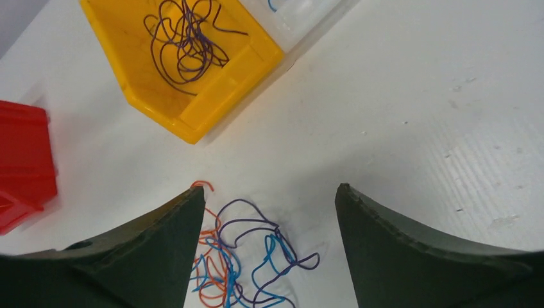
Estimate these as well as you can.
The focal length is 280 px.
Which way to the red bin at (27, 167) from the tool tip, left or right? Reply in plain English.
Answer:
Left for the red bin at (27, 167).
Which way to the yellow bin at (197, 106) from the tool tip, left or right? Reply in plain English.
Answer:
Left for the yellow bin at (197, 106).
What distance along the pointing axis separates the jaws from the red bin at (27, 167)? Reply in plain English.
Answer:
That'd be 0.147 meters.
